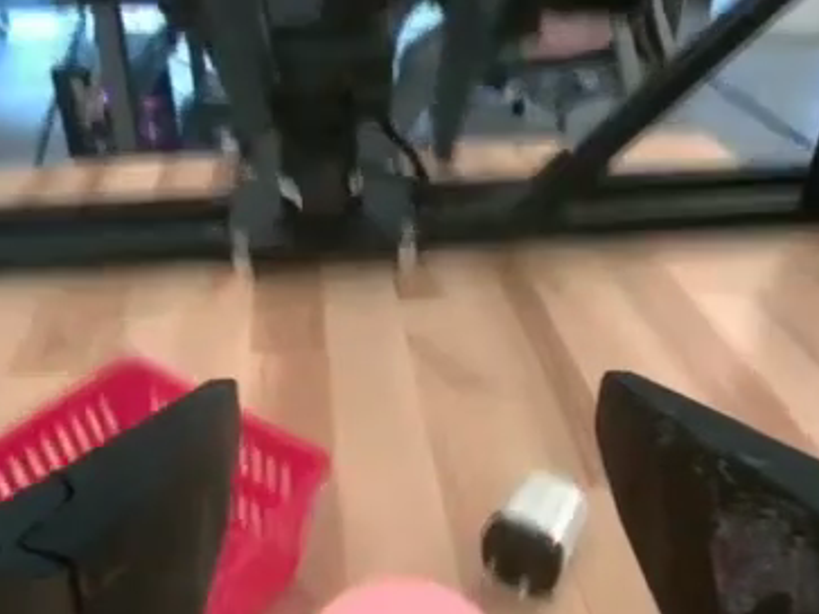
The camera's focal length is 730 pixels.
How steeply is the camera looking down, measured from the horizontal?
34 deg

